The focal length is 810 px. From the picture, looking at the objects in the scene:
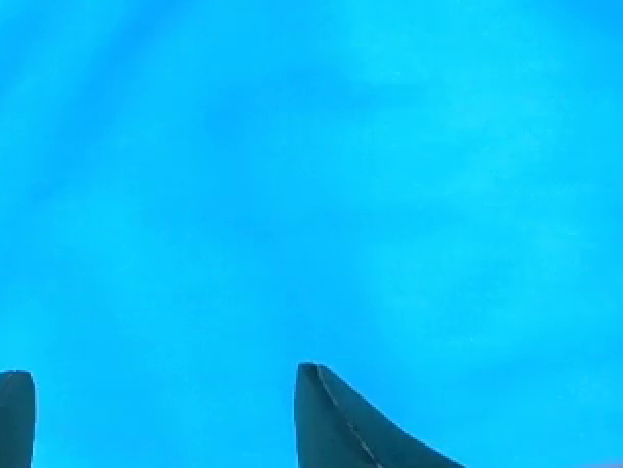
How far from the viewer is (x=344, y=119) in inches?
9.98

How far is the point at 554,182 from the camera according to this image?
26.2cm

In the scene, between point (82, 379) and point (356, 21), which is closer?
point (356, 21)

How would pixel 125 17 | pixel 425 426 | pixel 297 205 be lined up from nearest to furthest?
pixel 125 17 → pixel 297 205 → pixel 425 426

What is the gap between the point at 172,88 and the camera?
0.811ft

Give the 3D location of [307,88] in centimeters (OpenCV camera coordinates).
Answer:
(-0.2, -4.4, 25.0)

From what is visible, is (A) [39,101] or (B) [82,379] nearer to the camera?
(A) [39,101]

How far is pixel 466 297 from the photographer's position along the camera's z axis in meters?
0.273

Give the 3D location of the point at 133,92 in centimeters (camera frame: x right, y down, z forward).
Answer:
(-5.5, -4.3, 24.7)

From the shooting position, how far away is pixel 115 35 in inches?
9.51

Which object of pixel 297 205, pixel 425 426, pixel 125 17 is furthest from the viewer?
pixel 425 426

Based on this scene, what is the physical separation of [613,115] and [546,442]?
112 millimetres

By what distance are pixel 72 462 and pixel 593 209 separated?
19.6cm

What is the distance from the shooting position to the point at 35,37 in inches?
9.46

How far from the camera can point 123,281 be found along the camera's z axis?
0.867ft

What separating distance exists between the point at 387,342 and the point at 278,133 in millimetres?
79

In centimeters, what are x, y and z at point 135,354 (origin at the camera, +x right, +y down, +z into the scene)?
(-6.1, 4.2, 27.2)

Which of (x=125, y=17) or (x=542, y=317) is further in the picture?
(x=542, y=317)

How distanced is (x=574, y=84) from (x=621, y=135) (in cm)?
2.2

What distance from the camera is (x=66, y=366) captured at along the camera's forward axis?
0.889 feet

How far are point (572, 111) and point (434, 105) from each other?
1.62 inches

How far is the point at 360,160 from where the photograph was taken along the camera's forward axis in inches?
10.14

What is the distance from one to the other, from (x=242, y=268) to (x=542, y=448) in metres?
0.123
